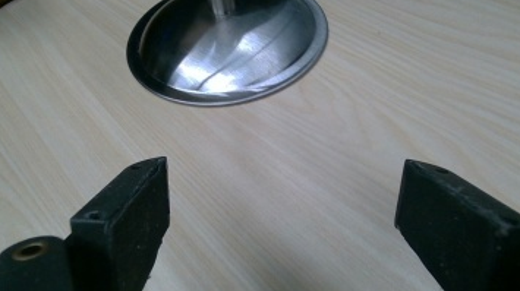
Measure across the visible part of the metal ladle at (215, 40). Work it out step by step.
Actual size ≈ 14.4 cm
Opposite edges: (129, 40), (325, 40)
Size in pixels = 325 − 129 = 196 px
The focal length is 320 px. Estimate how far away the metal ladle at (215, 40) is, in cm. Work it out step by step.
Depth = focal length × actual size ÷ size in pixels = 320 × 14.4 ÷ 196 = 23.5 cm
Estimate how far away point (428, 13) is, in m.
0.231
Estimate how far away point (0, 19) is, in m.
0.281
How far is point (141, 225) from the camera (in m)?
0.077
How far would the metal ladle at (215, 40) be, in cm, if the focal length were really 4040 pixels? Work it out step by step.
Depth = focal length × actual size ÷ size in pixels = 4040 × 14.4 ÷ 196 = 296.8 cm
